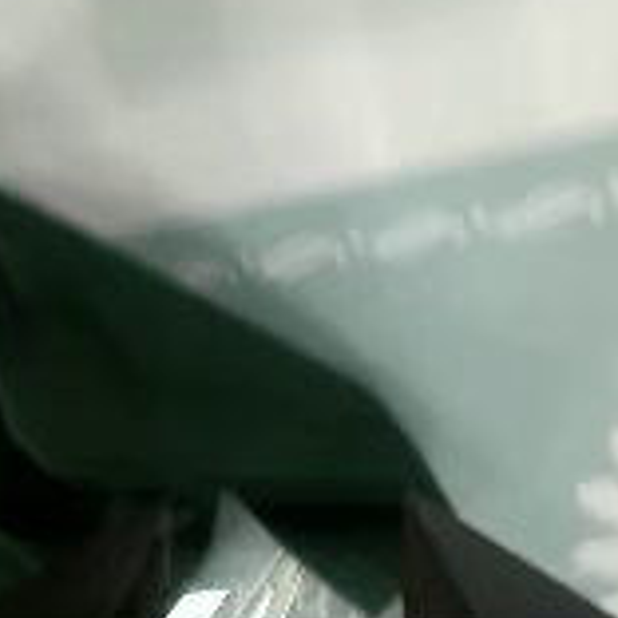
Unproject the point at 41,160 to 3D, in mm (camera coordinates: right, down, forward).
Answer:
(-90, -50, 305)

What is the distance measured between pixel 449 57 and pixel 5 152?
15.4cm

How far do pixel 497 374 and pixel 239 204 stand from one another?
94 mm

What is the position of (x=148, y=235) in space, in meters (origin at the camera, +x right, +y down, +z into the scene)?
(-0.053, -0.024, 0.299)

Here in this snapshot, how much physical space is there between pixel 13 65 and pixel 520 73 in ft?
0.532

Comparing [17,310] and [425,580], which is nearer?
[425,580]

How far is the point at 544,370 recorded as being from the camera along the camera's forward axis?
26.5cm

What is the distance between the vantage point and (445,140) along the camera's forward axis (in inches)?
10.12

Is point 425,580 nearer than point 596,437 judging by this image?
Yes

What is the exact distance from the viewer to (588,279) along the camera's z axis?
25.4 centimetres

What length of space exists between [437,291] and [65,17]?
0.472 ft

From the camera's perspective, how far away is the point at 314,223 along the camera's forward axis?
0.910ft

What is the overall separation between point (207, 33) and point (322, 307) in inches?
3.50

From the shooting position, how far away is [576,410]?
0.870 ft

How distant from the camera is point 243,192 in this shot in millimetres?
282

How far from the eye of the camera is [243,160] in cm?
27.9

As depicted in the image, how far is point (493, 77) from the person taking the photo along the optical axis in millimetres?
248

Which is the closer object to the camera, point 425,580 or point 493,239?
point 425,580

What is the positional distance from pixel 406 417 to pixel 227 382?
57mm

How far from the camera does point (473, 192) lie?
0.258 metres

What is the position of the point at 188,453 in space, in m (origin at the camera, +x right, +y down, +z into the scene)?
(-0.037, 0.044, 0.273)
